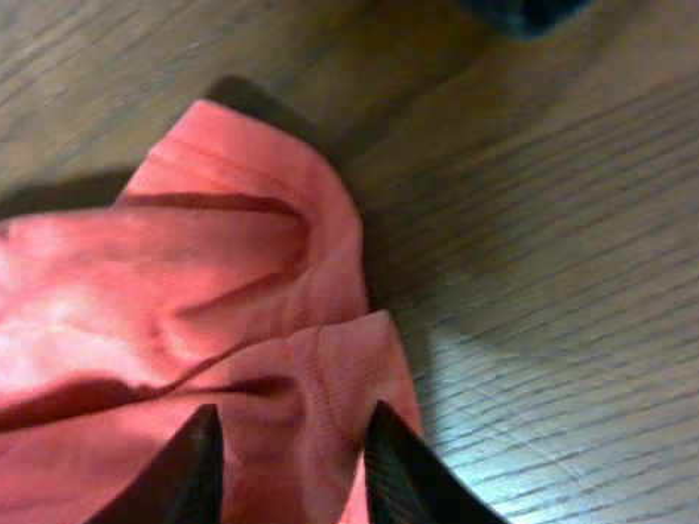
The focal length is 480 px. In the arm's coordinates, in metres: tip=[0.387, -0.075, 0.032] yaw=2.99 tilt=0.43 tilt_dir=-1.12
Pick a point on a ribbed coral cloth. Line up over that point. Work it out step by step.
Ribbed coral cloth: at (28, 351)
Spot straight below the gripper: (307, 409)
Error right in the picture ≈ -0.088 m
Error up in the picture ≈ 0.005 m
Picture right, in the arm's axes = (cos(yaw), sin(yaw)) = (cos(2.99), sin(2.99)) = (-0.989, 0.151)
Picture up, in the arm's axes = (-sin(yaw), cos(yaw)) = (-0.151, -0.989)
Move = error right × picture right + error up × picture up = -0.088 × (-0.989, 0.151) + 0.005 × (-0.151, -0.989) = (0.086, -0.018) m
New position = tip + move = (0.387, -0.075) + (0.086, -0.018) = (0.473, -0.093) m
Distance to move = √(0.086² + (-0.018)²) = 0.088 m
Lined up before moving (within 0.02 m)? 0.088 ≥ 0.02, so no
